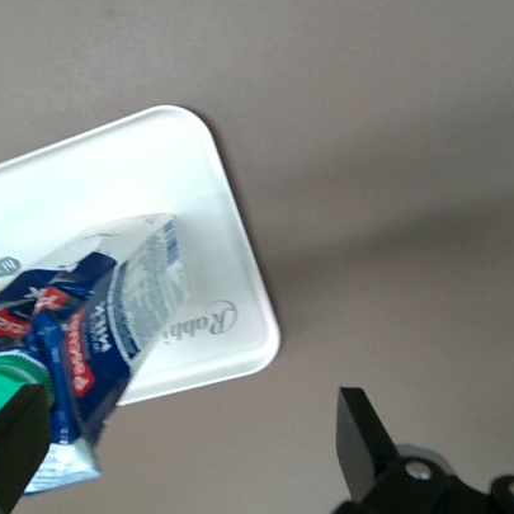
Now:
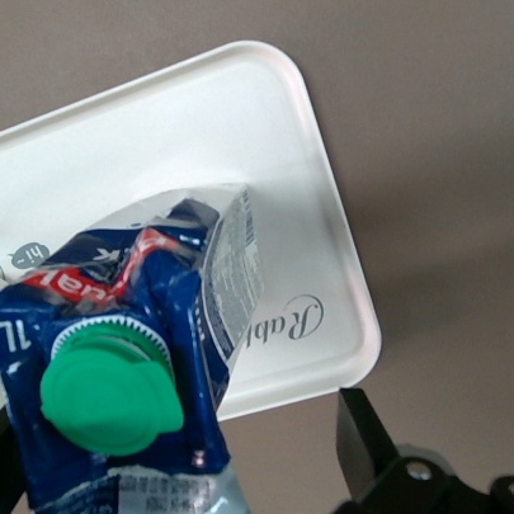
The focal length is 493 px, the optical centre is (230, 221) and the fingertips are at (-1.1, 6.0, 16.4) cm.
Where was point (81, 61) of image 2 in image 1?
[38, 115]
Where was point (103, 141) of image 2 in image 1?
[58, 179]
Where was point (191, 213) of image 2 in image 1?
[89, 267]
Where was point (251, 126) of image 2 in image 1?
[174, 169]
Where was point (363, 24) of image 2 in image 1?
[260, 90]
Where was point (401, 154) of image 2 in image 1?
[293, 192]
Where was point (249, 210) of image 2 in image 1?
[172, 236]
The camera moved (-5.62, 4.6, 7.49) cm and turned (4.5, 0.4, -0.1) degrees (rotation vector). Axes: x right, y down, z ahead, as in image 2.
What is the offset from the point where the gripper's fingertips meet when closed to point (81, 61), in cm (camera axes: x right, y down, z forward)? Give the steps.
In image 1: (38, 115)
Lens distortion: small
Without the rotation = (38, 115) rotated by (-4.5, -0.4, 0.1) degrees = (37, 154)
Disparity in y = 154 - 61 = 93 px
Pixels from centre = 154 - 221 = -67 px
Depth = (focal length × move down - pixels from centre × move ahead) / disparity = (493 × 4.6 - (-67) × 7.49) / 93 = (2267.8 - (-501.83)) / 93 = 2769.63 / 93 = 29.8 cm
Right of the camera = (x - centre x) × depth / focal length = (81 - 230) × 29.8 / 493 = -9.0 cm
Down from the camera = (y - centre y) × depth / focal length = (61 - 221) × 29.8 / 493 = -9.7 cm
From the fingertips = (right, down, depth) - fingertips = (-9.0, -9.7, 29.8) - (-1.1, 6.0, 16.4) = (-7.9, -15.7, 13.4) cm
Is that point where the fingertips would close? no
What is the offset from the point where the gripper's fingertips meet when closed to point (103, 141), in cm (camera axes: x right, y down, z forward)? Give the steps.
In image 1: (58, 179)
Lens distortion: small
Without the rotation = (58, 179) rotated by (-4.5, -0.4, 0.1) degrees = (55, 217)
Disparity in y = 217 - 141 = 76 px
Pixels from centre = 217 - 221 = -4 px
Depth = (focal length × move down - pixels from centre × move ahead) / disparity = (493 × 4.6 - (-4) × 7.49) / 76 = (2267.8 - (-29.96)) / 76 = 2297.76 / 76 = 30.2 cm
Right of the camera = (x - centre x) × depth / focal length = (103 - 230) × 30.2 / 493 = -7.8 cm
Down from the camera = (y - centre y) × depth / focal length = (141 - 221) × 30.2 / 493 = -4.9 cm
From the fingertips = (right, down, depth) - fingertips = (-7.8, -4.9, 30.2) - (-1.1, 6.0, 16.4) = (-6.7, -10.9, 13.8) cm
Is that point where the fingertips would close? no
